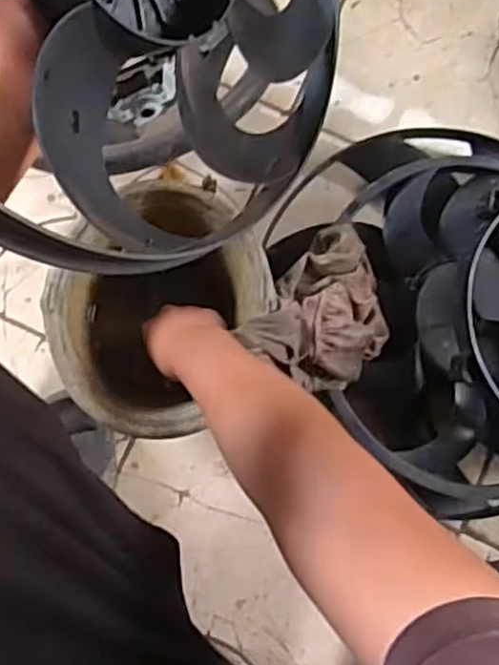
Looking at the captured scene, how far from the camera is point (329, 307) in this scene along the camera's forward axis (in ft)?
2.426

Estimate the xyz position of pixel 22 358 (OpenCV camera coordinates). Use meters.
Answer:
(-0.277, 0.029, 0.827)

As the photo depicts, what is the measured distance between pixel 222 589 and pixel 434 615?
0.502m

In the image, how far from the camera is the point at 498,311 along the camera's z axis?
77.7 cm

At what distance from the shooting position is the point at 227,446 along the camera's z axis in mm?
555

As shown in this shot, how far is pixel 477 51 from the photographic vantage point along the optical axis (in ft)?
3.004

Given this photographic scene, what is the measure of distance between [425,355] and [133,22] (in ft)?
1.767

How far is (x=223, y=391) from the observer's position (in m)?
0.578

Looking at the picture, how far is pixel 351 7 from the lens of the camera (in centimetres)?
91.2

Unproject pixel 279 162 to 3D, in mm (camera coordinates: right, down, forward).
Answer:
(19, -116, 455)

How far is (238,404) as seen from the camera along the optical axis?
0.551 metres

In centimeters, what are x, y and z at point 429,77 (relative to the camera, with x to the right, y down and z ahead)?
(24.3, -34.7, 91.1)

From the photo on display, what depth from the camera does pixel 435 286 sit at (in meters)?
0.796

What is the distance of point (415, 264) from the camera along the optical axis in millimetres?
822

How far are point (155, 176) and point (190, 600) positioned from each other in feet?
1.573
